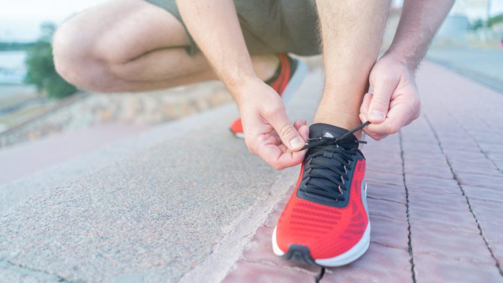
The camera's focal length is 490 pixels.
[request] For the white midsole at (341, 257) and the spot at pixel (474, 230), which is farther from the camera? Answer in a sentence.
[reply] It's the spot at pixel (474, 230).
[request] Find the depth of the paving stone at (450, 244). Answer in a sentence.
[reply] It's about 24.3 inches away.
[request] How far away from the viewer does the red running shoe at (326, 202) sit? Tell me briefly.
[reply] Roughly 23.9 inches from the viewpoint.
[request] Along the viewing direction, how far away is the spot at pixel (340, 202)? Tell me briefly.
[reply] 24.0 inches.
[request] How far does the camera sit from the spot at pixel (415, 227)? Answer in a sentence.
[reply] It's 25.9 inches away.
[request] Find the depth of the spot at pixel (65, 222). Tell me briefly.
[reply] Estimated at 26.2 inches.
